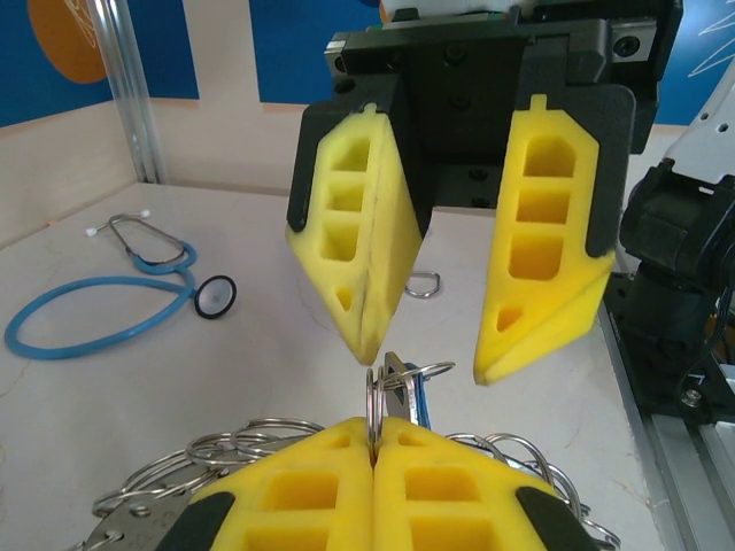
Along the camera's viewing axis, the spot at (16, 348) is 15.5 in out.
As far as I can tell, the spot at (330, 398) is 13.8 in from the camera.
The camera sees the spot at (200, 35) at a depth of 27.6 in.
Of the spot at (550, 347) and the spot at (229, 170), the more distant from the viewpoint is the spot at (229, 170).
The camera sees the spot at (440, 196) at a depth of 6.6 in.
The camera is separated from the spot at (52, 418) by 13.1 in.
